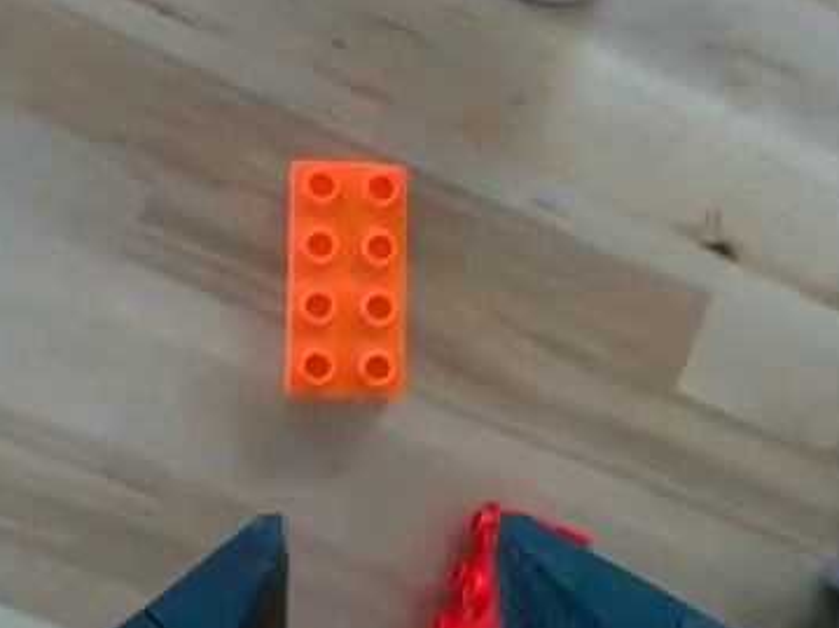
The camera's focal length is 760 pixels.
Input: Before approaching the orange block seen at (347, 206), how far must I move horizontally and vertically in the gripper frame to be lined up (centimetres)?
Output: 0.6 to the left, 3.7 up
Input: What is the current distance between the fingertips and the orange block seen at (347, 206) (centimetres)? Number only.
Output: 12.3
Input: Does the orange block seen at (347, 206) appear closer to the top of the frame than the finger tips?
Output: yes
